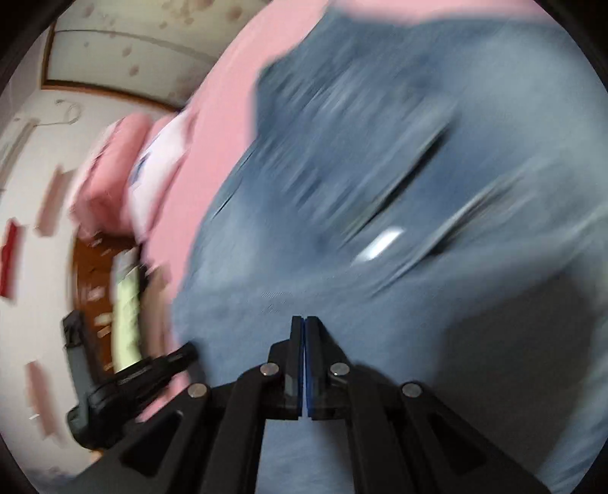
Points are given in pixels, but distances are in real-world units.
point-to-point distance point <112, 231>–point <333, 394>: 144.3 cm
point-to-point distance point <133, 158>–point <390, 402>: 128.7 cm
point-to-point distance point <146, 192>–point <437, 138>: 79.8 cm
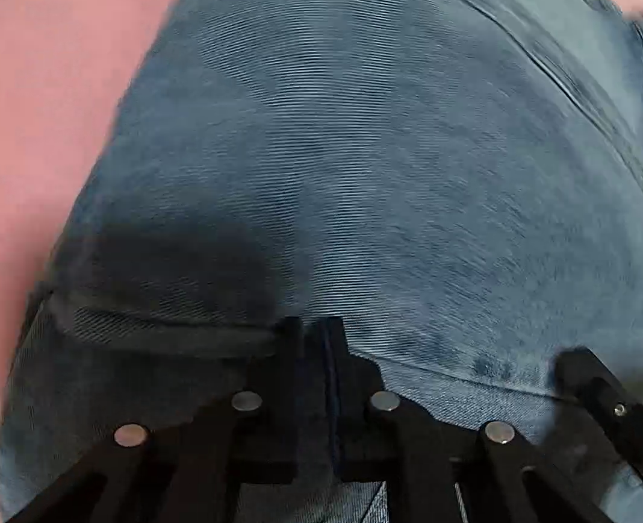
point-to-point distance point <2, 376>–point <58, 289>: 4.5 cm
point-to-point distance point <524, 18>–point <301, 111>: 13.6 cm
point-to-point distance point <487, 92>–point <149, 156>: 12.7 cm
